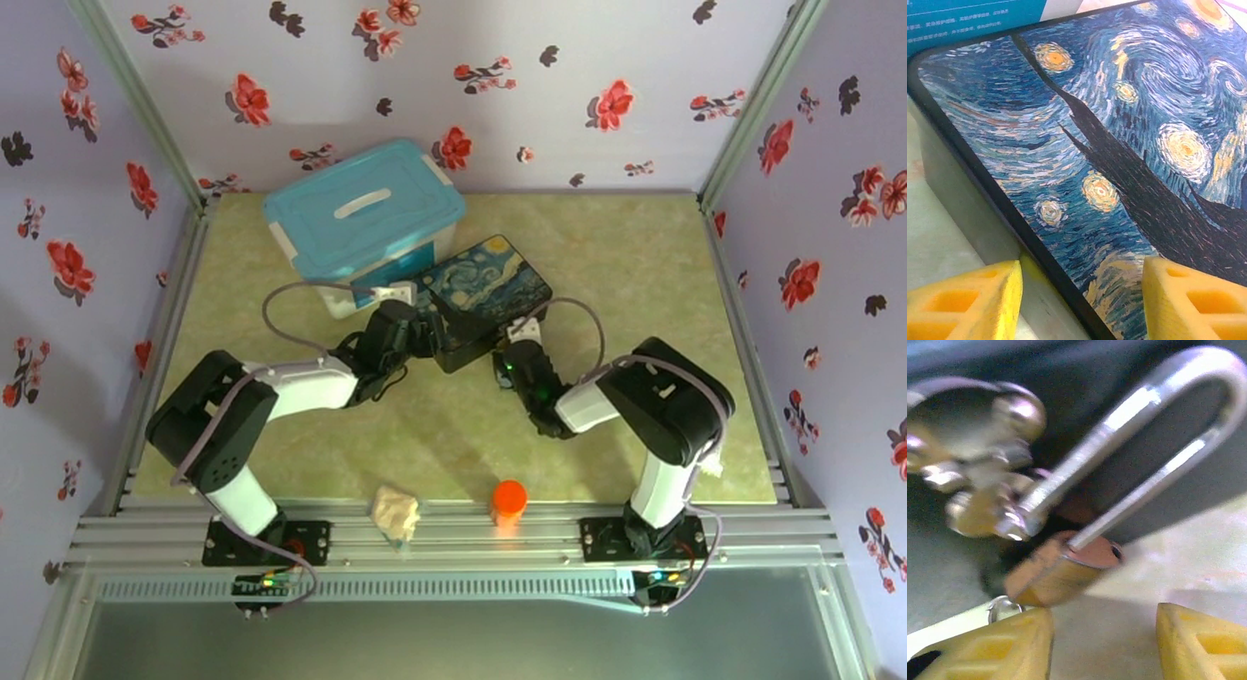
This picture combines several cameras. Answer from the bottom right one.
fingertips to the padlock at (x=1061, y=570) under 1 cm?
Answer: No.
